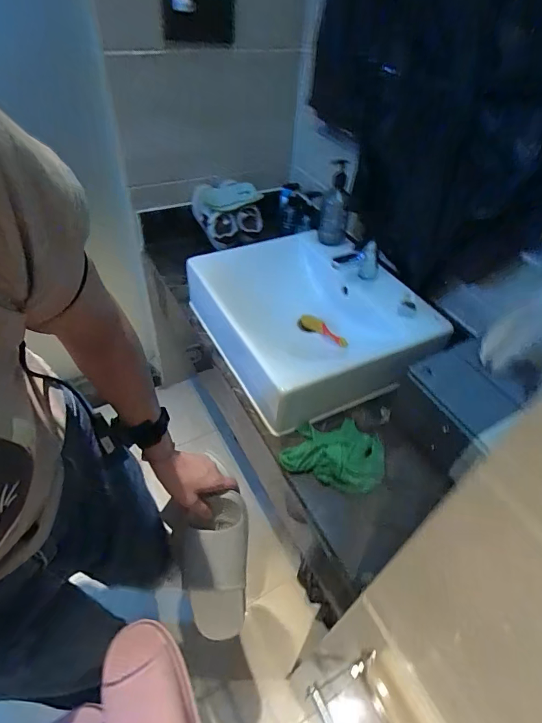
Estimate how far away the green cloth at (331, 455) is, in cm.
74.8
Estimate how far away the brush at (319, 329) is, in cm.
91.6
